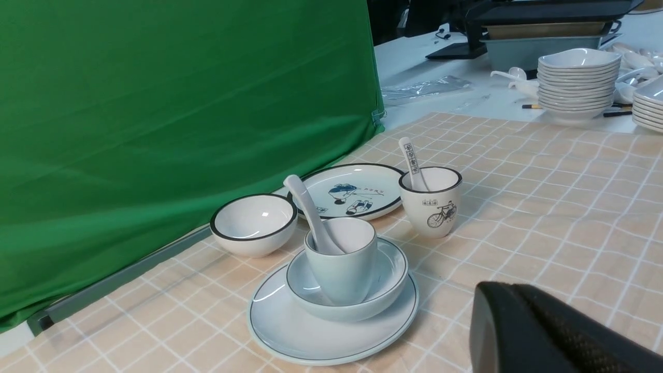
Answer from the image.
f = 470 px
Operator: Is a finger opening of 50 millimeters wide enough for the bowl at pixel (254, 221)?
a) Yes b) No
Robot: b
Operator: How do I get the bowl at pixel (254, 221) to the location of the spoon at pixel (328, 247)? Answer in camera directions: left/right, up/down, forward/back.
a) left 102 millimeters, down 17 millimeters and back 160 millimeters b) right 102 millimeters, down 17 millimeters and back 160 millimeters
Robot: b
